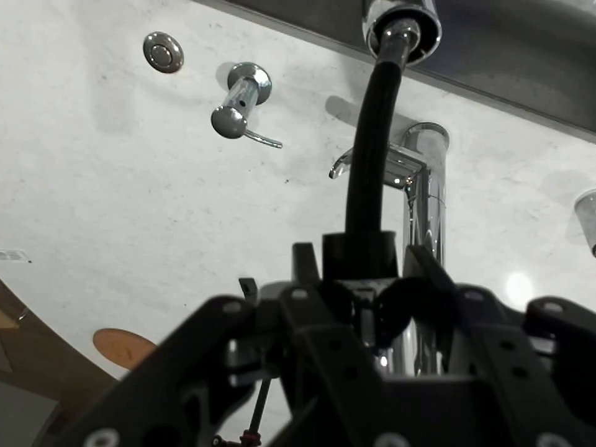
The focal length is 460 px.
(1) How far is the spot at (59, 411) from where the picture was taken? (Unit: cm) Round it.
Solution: About 433cm.
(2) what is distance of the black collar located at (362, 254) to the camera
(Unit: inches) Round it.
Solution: 6in.
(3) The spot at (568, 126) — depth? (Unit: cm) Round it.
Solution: Roughly 48cm from the viewpoint.
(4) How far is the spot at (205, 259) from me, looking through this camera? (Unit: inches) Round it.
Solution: Roughly 30in from the viewpoint.
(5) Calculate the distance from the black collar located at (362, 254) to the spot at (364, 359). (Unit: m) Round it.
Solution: 0.07m or so.
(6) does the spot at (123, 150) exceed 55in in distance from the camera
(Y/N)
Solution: N
